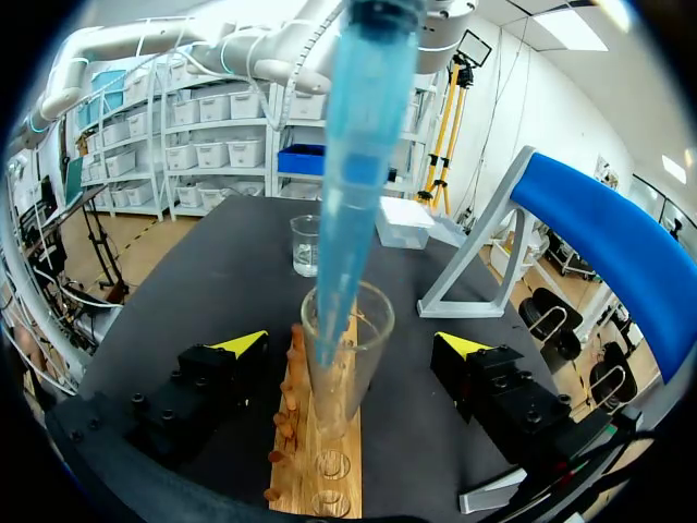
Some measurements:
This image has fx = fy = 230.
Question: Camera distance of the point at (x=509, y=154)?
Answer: ~2005 mm

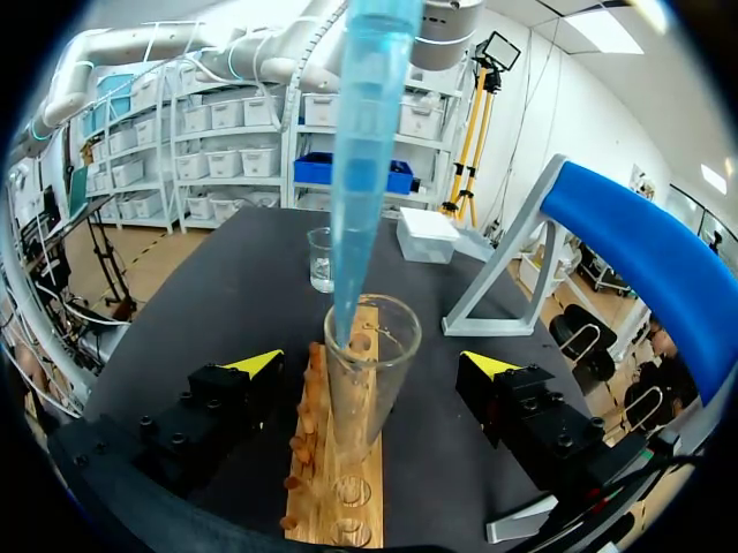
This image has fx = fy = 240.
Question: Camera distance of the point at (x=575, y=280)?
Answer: ~2172 mm

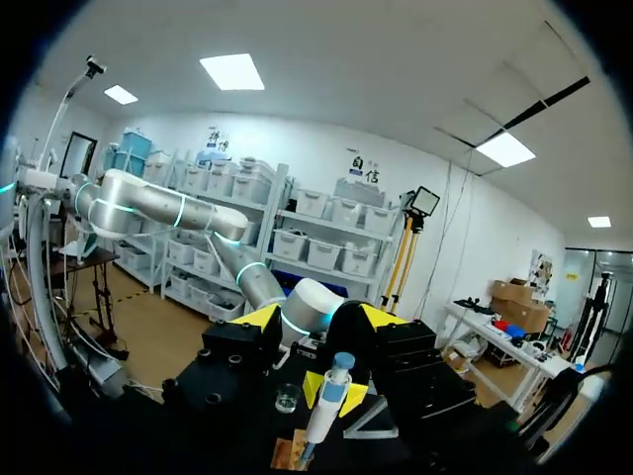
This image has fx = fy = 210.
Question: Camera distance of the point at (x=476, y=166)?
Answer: ~2192 mm

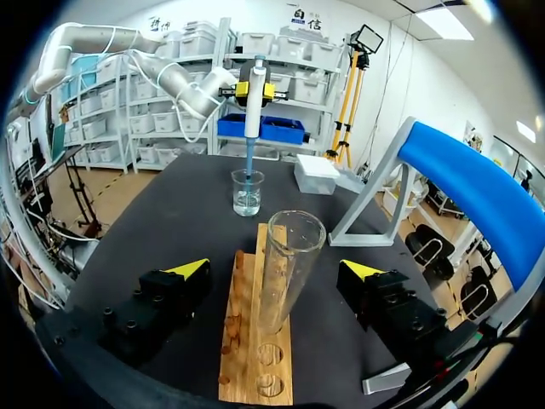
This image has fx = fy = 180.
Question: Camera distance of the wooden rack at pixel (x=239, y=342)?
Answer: ~158 mm

